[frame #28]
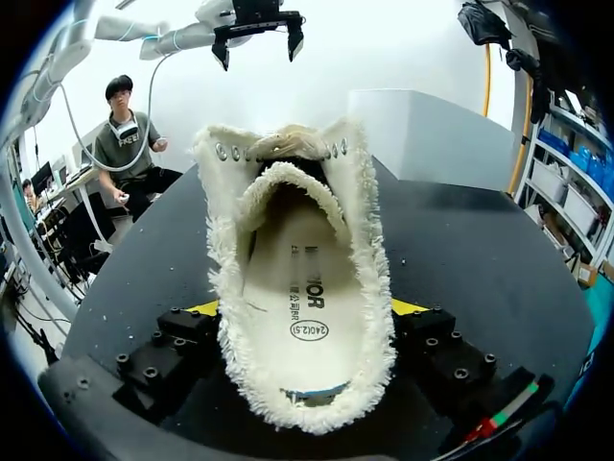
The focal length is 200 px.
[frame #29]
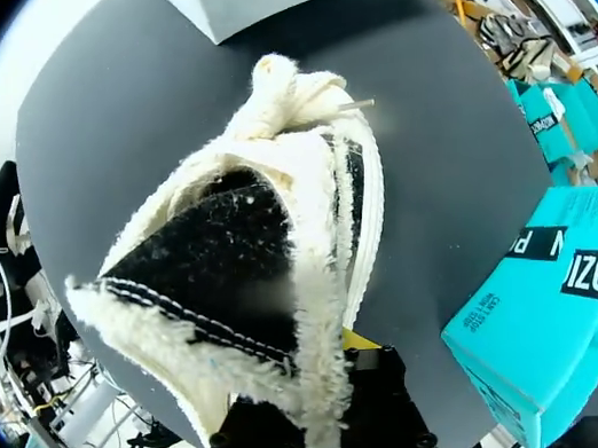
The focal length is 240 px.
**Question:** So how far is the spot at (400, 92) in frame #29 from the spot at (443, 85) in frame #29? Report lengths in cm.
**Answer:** 6.3 cm

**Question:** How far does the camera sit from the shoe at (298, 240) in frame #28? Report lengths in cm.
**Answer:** 12.7 cm

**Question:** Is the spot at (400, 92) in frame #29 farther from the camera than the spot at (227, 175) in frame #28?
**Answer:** yes

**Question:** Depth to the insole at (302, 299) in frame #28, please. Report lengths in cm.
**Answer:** 9.6 cm

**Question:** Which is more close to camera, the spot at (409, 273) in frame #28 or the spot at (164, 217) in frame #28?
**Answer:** the spot at (409, 273) in frame #28

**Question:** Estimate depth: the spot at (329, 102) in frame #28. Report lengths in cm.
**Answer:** 121.0 cm

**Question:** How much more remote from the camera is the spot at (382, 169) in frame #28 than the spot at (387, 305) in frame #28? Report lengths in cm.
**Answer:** 24.5 cm

